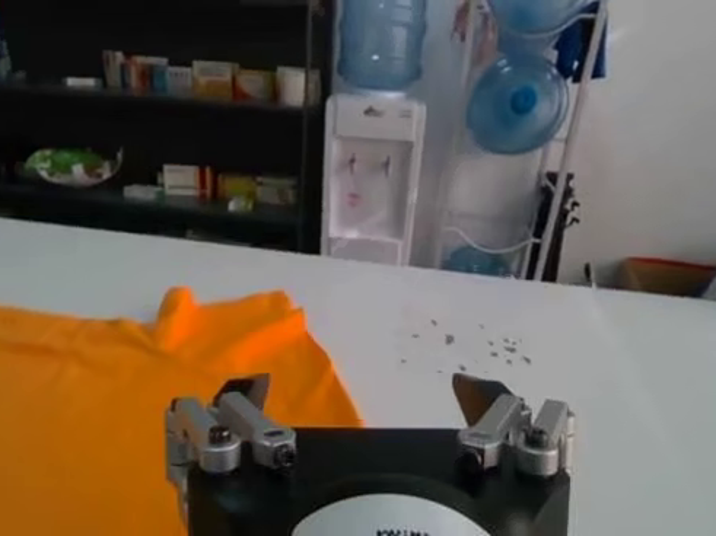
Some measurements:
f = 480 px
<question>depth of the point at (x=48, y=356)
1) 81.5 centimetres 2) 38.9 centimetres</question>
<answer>2</answer>
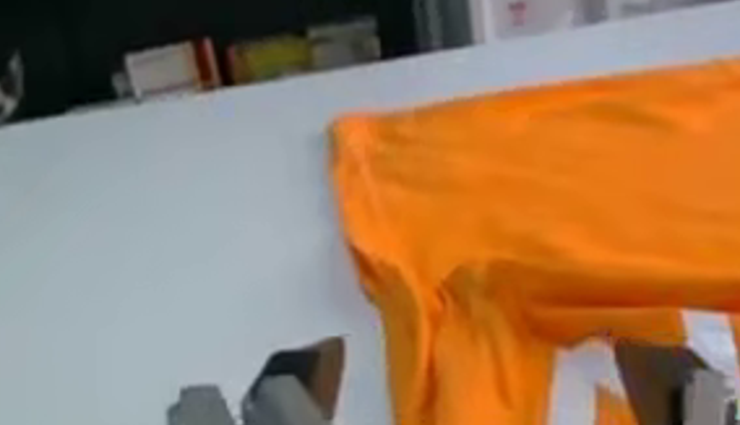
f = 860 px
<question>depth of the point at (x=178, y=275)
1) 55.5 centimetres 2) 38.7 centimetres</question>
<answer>2</answer>
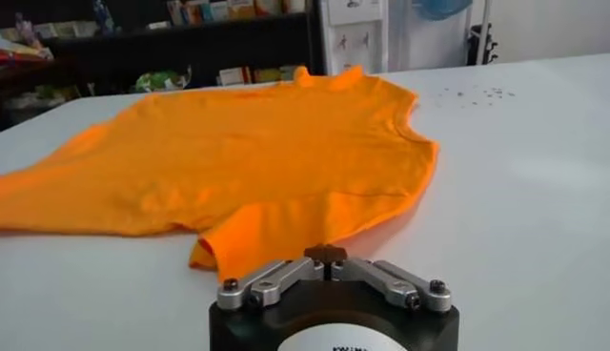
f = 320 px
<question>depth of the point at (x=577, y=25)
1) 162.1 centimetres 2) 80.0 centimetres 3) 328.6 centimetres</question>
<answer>1</answer>
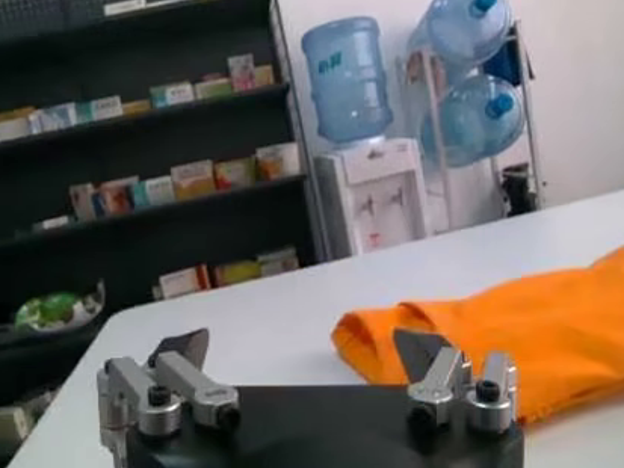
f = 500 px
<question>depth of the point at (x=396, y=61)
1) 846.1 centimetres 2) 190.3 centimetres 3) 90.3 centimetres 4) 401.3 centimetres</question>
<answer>2</answer>
